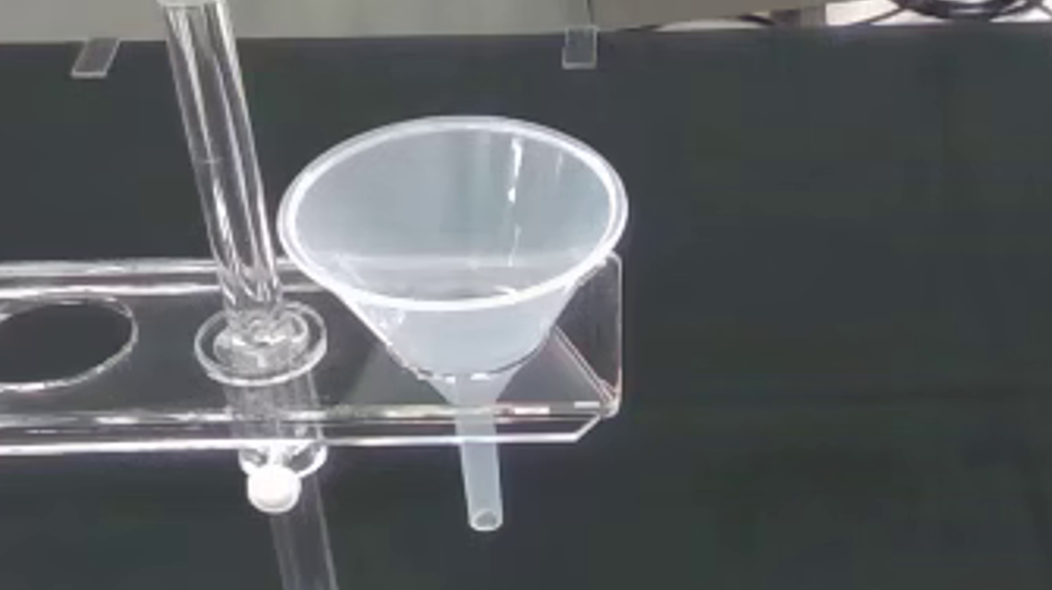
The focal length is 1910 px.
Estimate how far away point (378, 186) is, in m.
0.52
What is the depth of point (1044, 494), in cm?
76.0
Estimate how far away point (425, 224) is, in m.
0.52
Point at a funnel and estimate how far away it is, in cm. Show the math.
Location: (453, 243)
Opposite edges: (392, 353), (626, 195)
Apparent span = sqrt((626 - 392)**2 + (353 - 195)**2) = 282 px
Actual span ~ 7.3 cm
Distance from the camera = focal length * actual span / apparent span = 1910 * 7.3 / 282 = 49.4 cm
